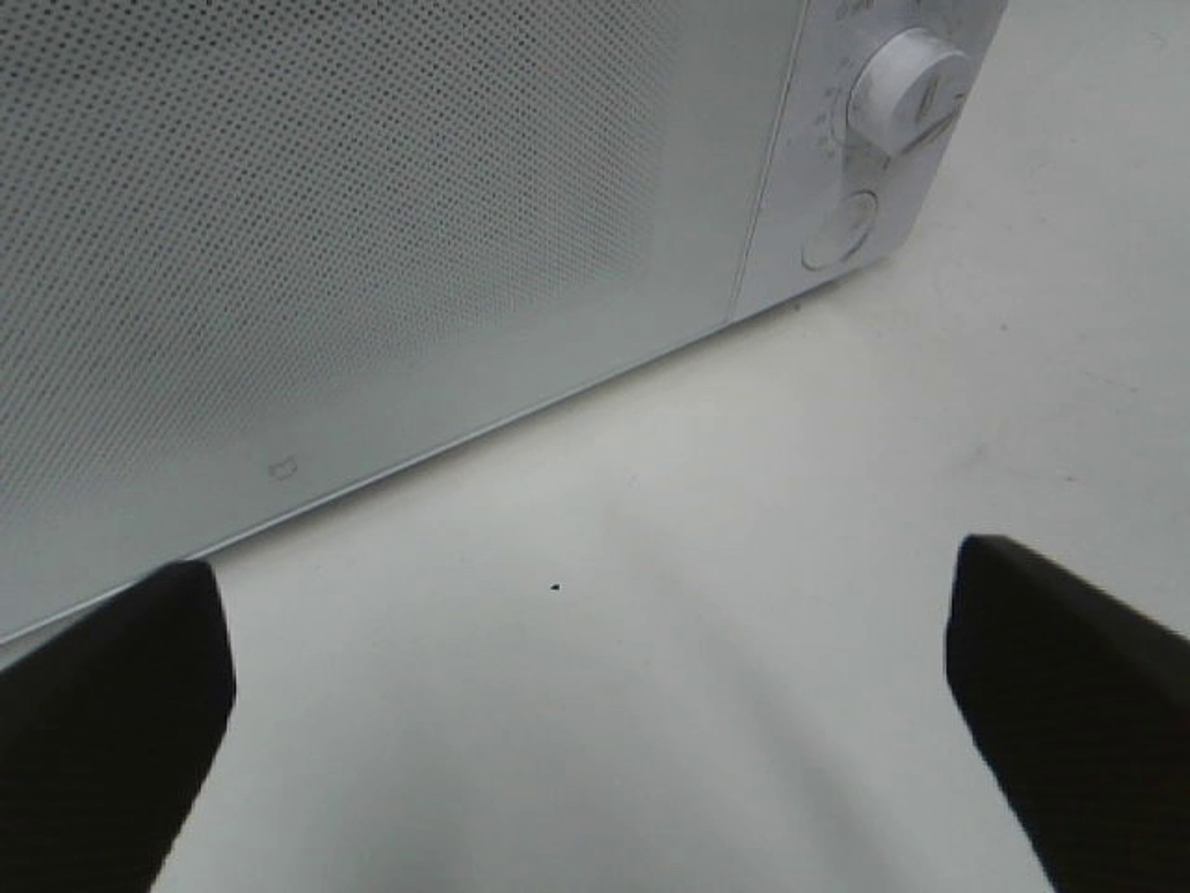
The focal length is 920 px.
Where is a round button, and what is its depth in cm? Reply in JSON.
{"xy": [845, 227], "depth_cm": 35.3}
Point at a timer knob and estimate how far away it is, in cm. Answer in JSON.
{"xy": [912, 92], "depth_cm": 29.1}
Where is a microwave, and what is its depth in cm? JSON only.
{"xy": [320, 240], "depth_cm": 22.3}
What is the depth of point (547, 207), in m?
0.258
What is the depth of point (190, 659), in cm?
11.0
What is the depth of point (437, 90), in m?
0.211
